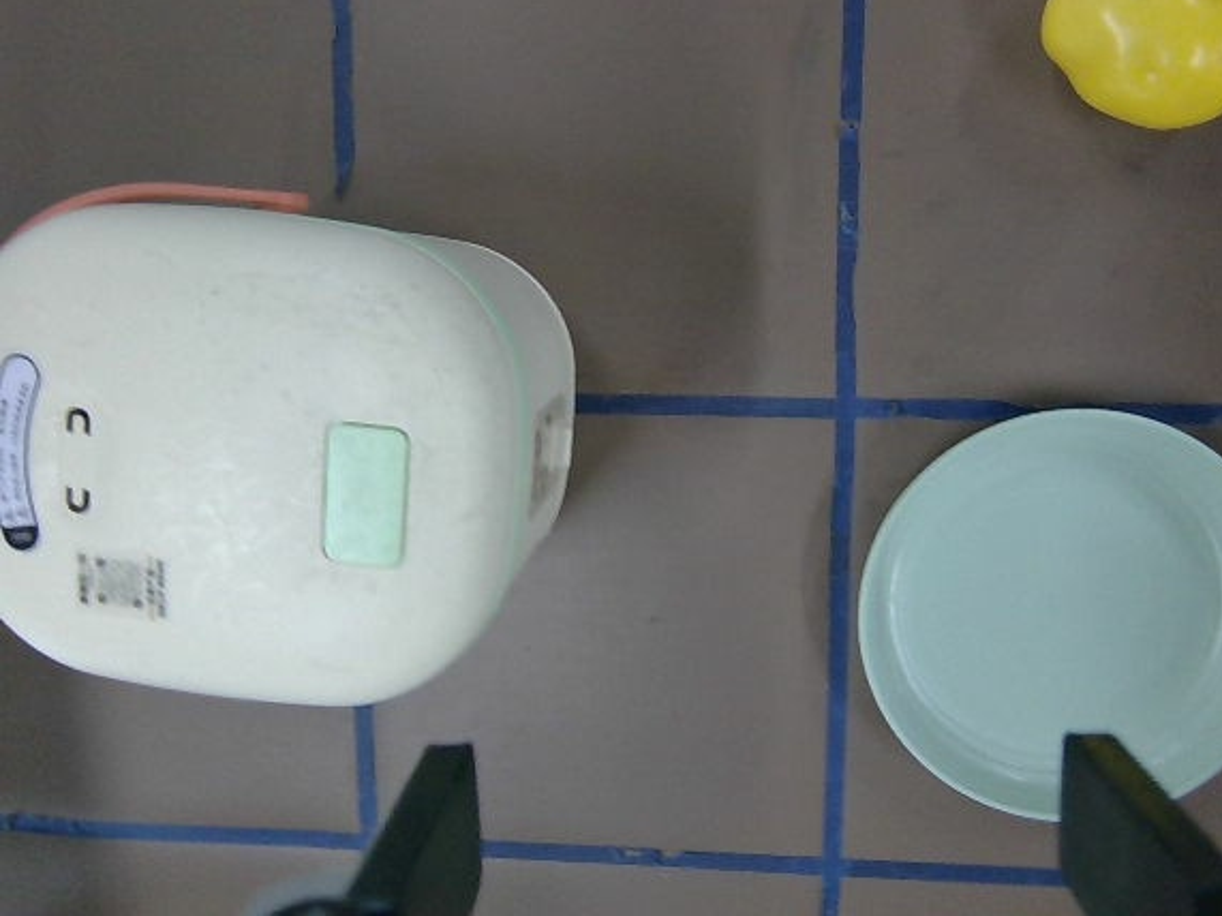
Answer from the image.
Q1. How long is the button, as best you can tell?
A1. 4.5 cm

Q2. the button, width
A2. 2.5 cm

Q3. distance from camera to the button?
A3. 30.8 cm

